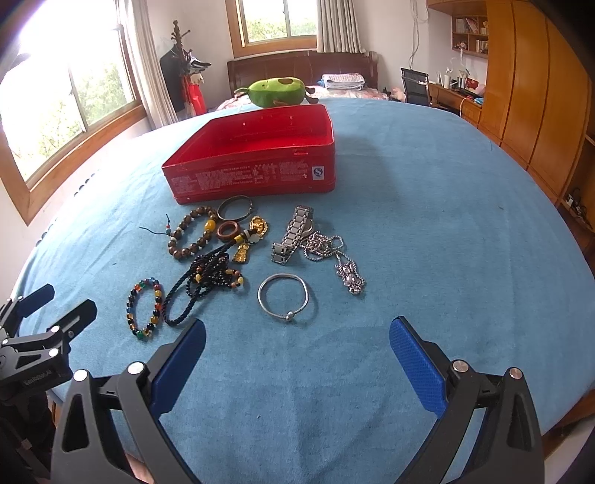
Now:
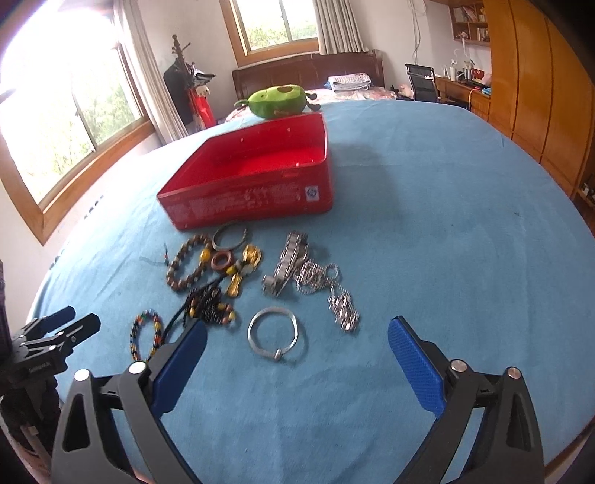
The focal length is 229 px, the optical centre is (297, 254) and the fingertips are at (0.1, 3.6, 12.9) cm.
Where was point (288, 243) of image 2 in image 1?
[295, 216]
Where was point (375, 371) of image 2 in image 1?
[383, 331]
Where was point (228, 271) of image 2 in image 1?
[235, 238]
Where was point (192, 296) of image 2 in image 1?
[197, 263]
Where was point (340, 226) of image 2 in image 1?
[342, 204]
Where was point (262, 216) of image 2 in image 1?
[267, 192]
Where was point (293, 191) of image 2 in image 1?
[300, 169]
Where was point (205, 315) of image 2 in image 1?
[212, 281]
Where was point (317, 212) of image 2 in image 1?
[320, 191]
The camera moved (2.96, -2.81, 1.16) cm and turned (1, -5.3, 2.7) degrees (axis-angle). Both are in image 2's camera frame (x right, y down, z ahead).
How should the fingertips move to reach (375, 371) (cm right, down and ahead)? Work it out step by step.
In image 1: (383, 331)
Lens distortion: too large to triangulate
Depth ≈ 15.6 cm
Right of the camera ≈ 6.2 cm
Down from the camera ≈ 9.2 cm
From the fingertips = (right, down, depth) − fingertips = (6.2, 9.2, 15.6) − (0.1, 3.6, 12.9) = (6.1, 5.6, 2.7) cm
Is that point where the fingertips would close? no
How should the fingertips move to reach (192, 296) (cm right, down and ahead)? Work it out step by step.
In image 1: (197, 263)
Lens distortion: too large to triangulate
Depth ≈ 22.7 cm
Right of the camera ≈ -11.3 cm
Down from the camera ≈ 4.5 cm
From the fingertips = (right, down, depth) − fingertips = (-11.3, 4.5, 22.7) − (0.1, 3.6, 12.9) = (-11.4, 0.9, 9.8) cm
Is that point where the fingertips would close? no
